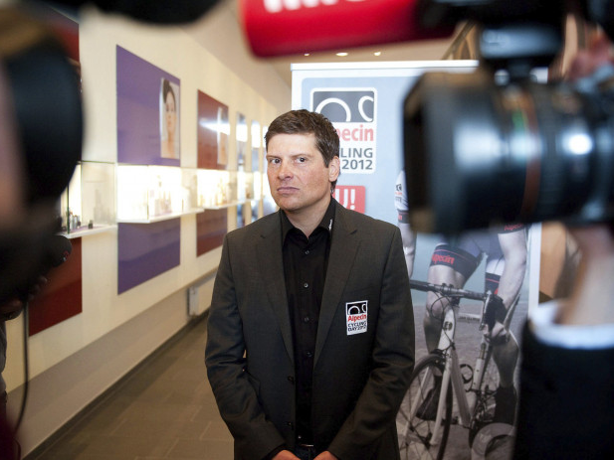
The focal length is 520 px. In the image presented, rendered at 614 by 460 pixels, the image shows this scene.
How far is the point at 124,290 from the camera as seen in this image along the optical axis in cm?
369

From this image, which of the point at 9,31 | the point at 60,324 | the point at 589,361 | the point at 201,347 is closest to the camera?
the point at 9,31

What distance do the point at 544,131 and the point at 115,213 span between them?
10.8 feet

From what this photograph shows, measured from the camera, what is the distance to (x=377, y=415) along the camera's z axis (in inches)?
59.1

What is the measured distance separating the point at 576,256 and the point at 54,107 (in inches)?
99.4

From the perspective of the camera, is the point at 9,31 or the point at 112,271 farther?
the point at 112,271

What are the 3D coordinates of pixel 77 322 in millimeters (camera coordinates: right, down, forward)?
(-1348, 543, 3087)

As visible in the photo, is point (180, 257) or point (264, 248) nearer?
point (264, 248)

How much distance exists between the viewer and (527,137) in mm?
485

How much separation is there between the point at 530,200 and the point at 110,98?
11.1 ft

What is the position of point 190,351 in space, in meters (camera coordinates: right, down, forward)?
(-1.08, 1.13, 4.89)

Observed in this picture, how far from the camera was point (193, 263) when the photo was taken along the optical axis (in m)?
5.32

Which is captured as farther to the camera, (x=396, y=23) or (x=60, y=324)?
(x=60, y=324)

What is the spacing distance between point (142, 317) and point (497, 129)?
433 centimetres

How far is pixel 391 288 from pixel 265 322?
40 centimetres

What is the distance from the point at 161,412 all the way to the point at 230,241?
2.41 meters

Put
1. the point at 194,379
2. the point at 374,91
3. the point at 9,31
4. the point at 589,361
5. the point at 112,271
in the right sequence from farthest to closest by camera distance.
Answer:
the point at 194,379
the point at 112,271
the point at 374,91
the point at 589,361
the point at 9,31

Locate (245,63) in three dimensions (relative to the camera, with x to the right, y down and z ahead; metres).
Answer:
(-0.86, -2.32, 7.26)

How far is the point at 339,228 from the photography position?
5.35 feet

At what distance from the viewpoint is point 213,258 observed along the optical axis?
6124 mm

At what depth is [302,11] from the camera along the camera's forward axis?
506 mm

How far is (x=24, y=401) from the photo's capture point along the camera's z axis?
97 cm

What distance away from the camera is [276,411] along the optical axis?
1.56 metres
